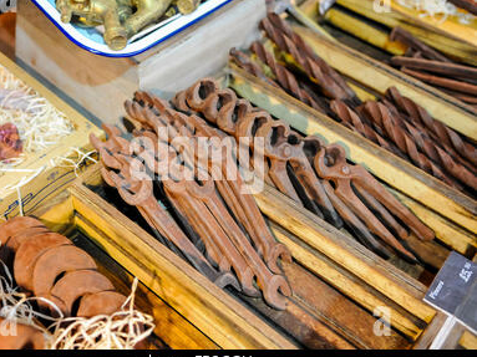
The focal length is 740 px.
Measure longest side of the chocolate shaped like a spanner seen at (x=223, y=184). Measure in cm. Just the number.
18.7
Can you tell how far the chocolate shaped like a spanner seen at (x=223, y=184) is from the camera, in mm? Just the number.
646
